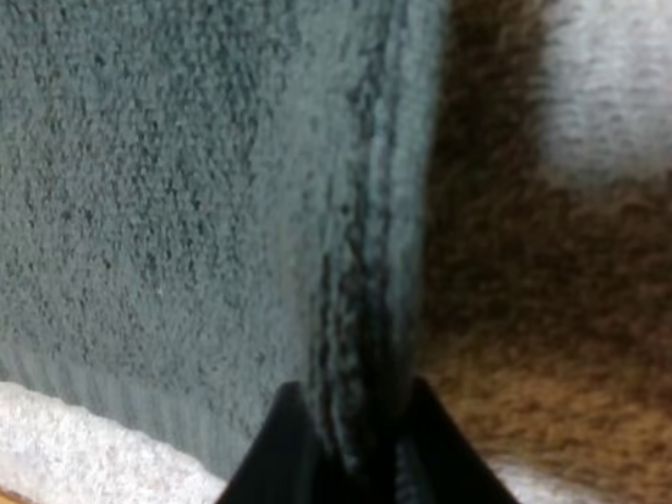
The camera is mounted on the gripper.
viewer distance to the flat towel at x=129, y=137:
14.1 centimeters
depth reading for the point at x=620, y=397:
11.0 centimeters
viewer distance to the point at x=208, y=444:
17.0 centimeters
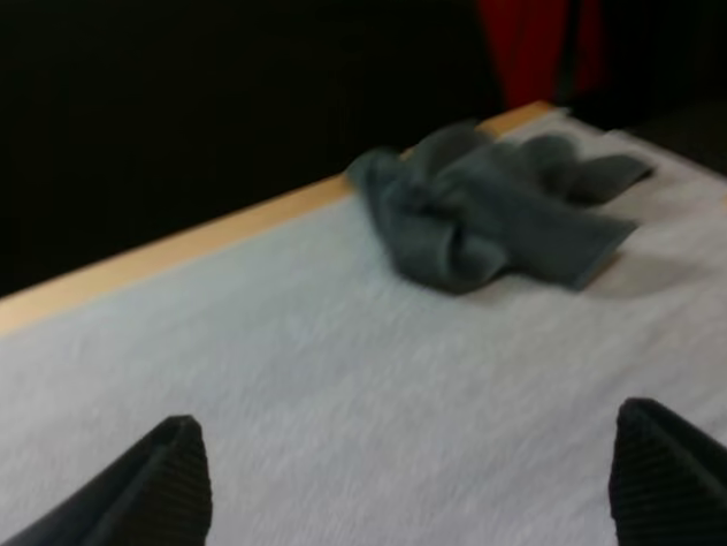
viewer distance to the towel at x=490, y=211:
63.3 centimeters
depth reading for the point at x=339, y=528:
44.8 centimeters
viewer distance to the point at x=98, y=387:
57.3 centimeters
